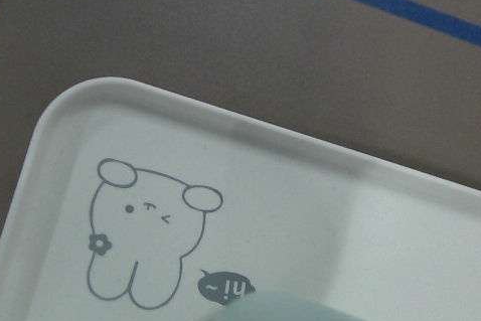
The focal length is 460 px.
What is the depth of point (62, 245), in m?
0.20
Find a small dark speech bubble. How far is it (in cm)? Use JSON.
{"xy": [222, 288], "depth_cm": 21.2}
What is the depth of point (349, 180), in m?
0.22
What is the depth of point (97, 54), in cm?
20.8
